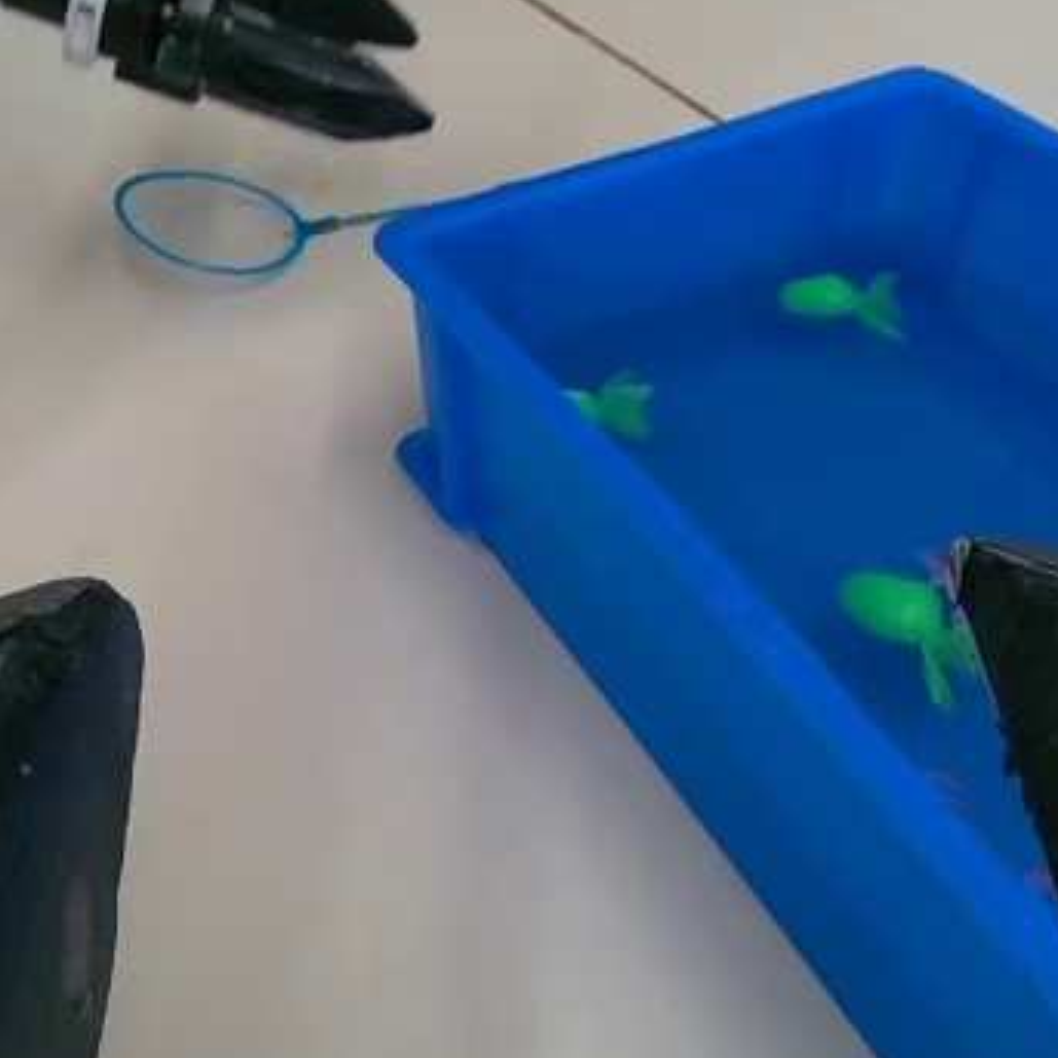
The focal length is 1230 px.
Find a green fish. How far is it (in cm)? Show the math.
Position in the image: (825, 294)
Endpoints: (791, 311), (899, 306)
Apparent size = √((899 - 791)² + (311 - 306)²) = 108 px
True size ≈ 3.4 cm
Distance from the camera = focal length · true size / apparent size = 1230 · 3.4 / 108 = 38.7 cm
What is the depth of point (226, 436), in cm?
37.9
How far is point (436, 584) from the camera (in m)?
0.330
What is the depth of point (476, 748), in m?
0.293
